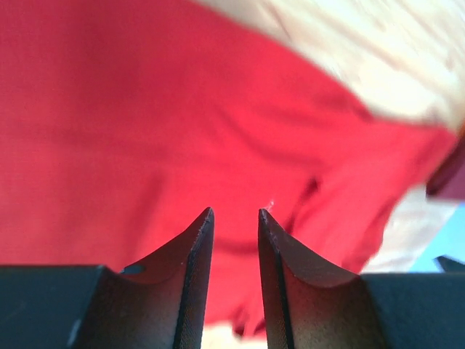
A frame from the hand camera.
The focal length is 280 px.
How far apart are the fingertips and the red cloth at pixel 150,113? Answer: 10.1 cm
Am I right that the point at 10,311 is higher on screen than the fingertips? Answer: no
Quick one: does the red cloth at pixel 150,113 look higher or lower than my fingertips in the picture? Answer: higher
